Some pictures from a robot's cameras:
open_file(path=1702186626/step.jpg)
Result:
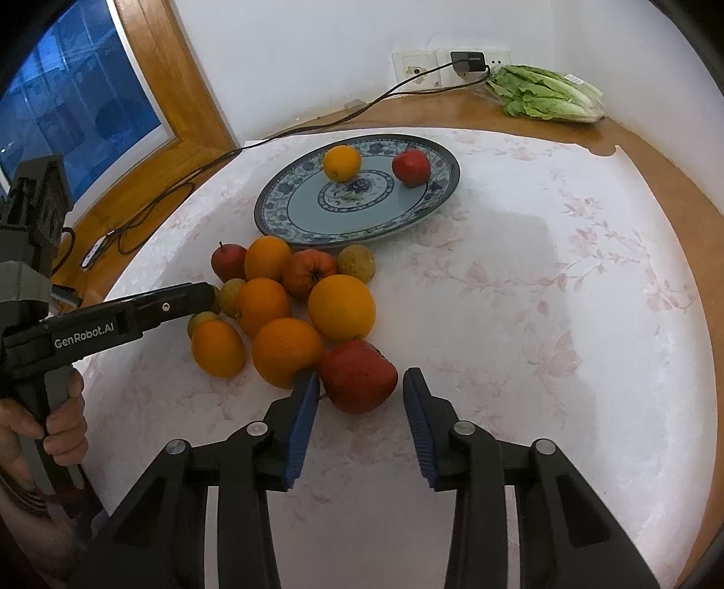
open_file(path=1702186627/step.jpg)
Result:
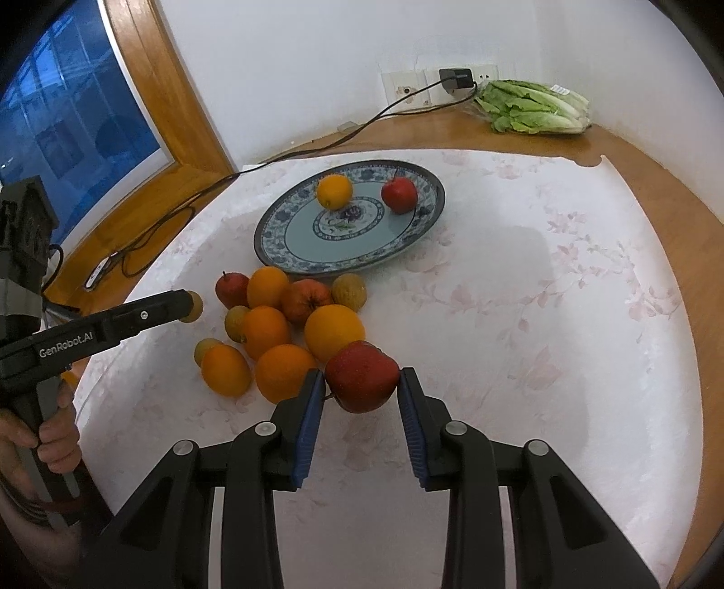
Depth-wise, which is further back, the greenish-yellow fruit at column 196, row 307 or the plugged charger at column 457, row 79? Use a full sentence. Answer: Of the greenish-yellow fruit at column 196, row 307 and the plugged charger at column 457, row 79, the more distant from the viewpoint is the plugged charger.
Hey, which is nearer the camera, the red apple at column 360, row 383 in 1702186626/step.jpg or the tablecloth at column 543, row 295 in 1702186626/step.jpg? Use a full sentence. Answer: Comparing the red apple at column 360, row 383 in 1702186626/step.jpg and the tablecloth at column 543, row 295 in 1702186626/step.jpg, the smaller distance from the camera belongs to the red apple.
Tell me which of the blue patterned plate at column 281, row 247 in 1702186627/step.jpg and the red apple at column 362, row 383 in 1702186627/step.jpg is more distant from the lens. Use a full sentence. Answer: From the camera's viewpoint, the farther of the blue patterned plate at column 281, row 247 in 1702186627/step.jpg and the red apple at column 362, row 383 in 1702186627/step.jpg is the blue patterned plate.
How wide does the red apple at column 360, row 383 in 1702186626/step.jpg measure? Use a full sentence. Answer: A grasp on the red apple at column 360, row 383 in 1702186626/step.jpg requires a jaw opening of about 0.030 m.
